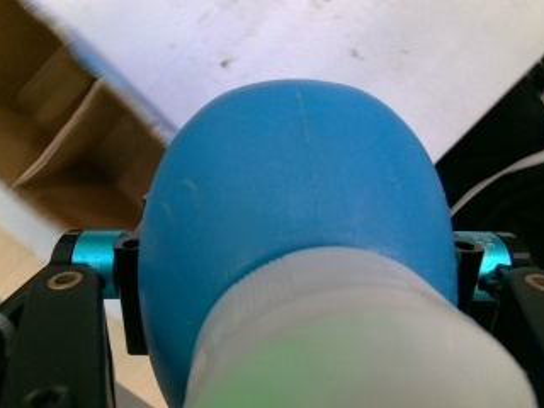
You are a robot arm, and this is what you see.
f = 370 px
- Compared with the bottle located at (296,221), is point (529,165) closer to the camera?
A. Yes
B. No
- B. No
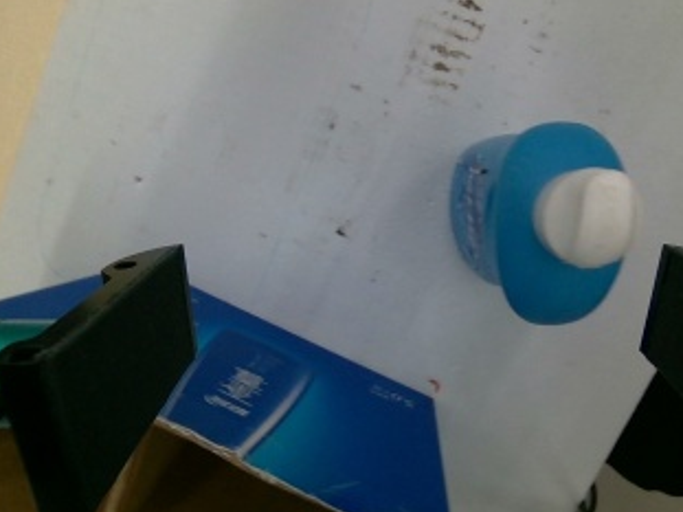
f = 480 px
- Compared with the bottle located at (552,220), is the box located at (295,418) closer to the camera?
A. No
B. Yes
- A. No
